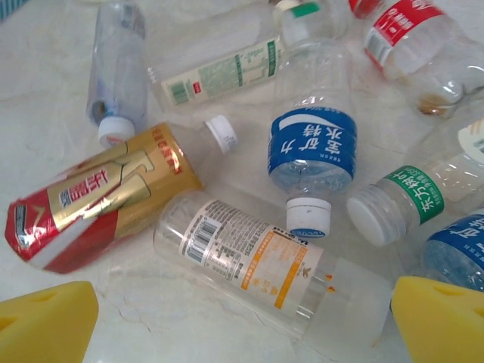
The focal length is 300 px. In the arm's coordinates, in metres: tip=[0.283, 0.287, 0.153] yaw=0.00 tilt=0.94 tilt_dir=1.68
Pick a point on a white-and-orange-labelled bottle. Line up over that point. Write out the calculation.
White-and-orange-labelled bottle: pixel (257, 265)
Where the gripper would land: (266, 314)
Offset right in the image ≈ -0.002 m
Offset up in the image ≈ 0.026 m
Image right, in the arm's axes = (cos(yaw), sin(yaw)) = (cos(0.00), sin(0.00)) = (1.000, 0.000)
Image up, in the arm's axes = (-sin(yaw), cos(yaw)) = (0.000, 1.000)
Move = offset right · image right + offset up · image up = -0.002 · (1.000, 0.000) + 0.026 · (0.000, 1.000) = (-0.002, 0.026) m
New position = tip + move = (0.283, 0.287) + (-0.002, 0.026) = (0.281, 0.313) m
Distance to move = √((-0.002)² + 0.026²) = 0.026 m
Lined up to begin with (within 0.02 m)? 0.026 ≥ 0.02, so no
